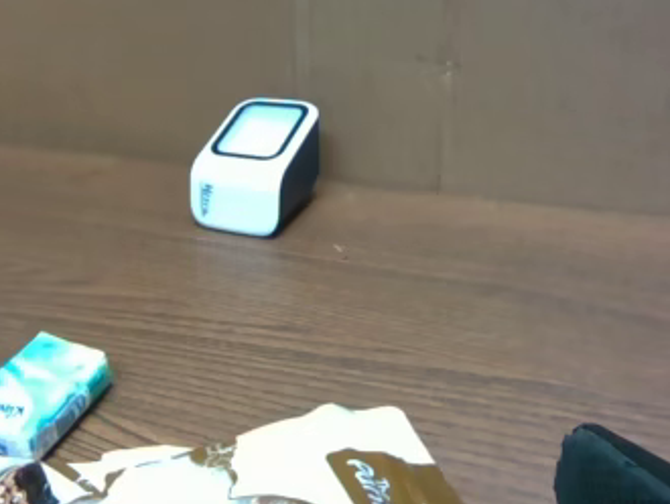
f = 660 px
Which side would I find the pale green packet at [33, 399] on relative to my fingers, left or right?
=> left
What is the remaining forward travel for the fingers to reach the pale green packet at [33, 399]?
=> approximately 21.2 centimetres
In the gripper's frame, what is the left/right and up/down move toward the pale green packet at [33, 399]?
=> left 11.7 centimetres, down 17.0 centimetres
